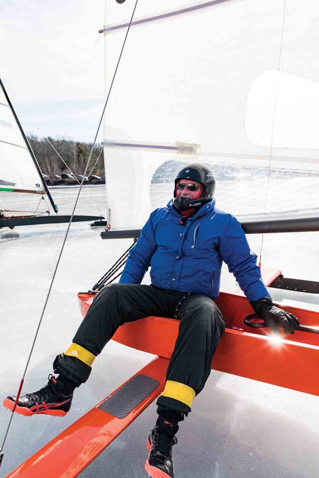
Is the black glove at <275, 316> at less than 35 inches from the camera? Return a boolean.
False
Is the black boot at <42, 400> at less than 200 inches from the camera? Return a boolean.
True
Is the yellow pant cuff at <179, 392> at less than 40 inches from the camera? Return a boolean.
False
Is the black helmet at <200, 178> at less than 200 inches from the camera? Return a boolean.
True
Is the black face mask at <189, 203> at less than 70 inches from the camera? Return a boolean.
False
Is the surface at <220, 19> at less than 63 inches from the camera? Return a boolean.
False
